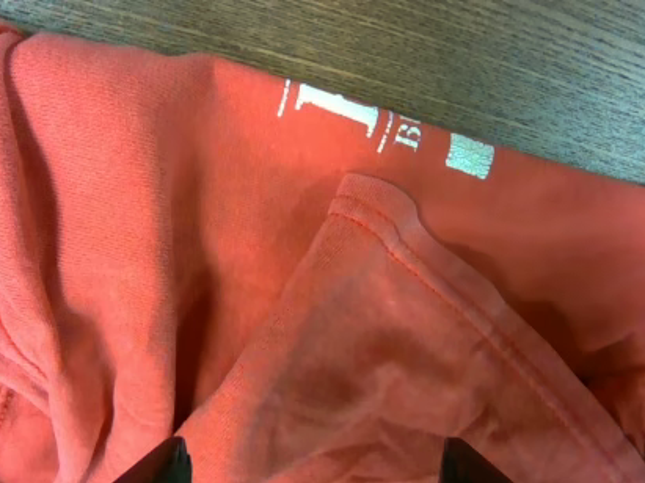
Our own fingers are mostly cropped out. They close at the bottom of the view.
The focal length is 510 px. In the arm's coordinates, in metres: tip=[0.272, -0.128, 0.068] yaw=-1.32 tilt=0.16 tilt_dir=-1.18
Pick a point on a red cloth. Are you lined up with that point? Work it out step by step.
Red cloth: pixel (244, 265)
Where the gripper would land: (286, 323)
Offset right in the image ≈ -0.011 m
Offset up in the image ≈ 0.012 m
Image right, in the arm's axes = (cos(yaw), sin(yaw)) = (cos(-1.32), sin(-1.32)) = (0.248, -0.969)
Image up, in the arm's axes = (-sin(yaw), cos(yaw)) = (0.969, 0.248)
Move = offset right × image right + offset up × image up = -0.011 × (0.248, -0.969) + 0.012 × (0.969, 0.248) = (0.009, 0.014) m
New position = tip + move = (0.272, -0.128) + (0.009, 0.014) = (0.281, -0.114) m
Distance to move = √(0.009² + 0.014²) = 0.017 m
Lined up (within 0.02 m)? 0.017 < 0.02, so yes
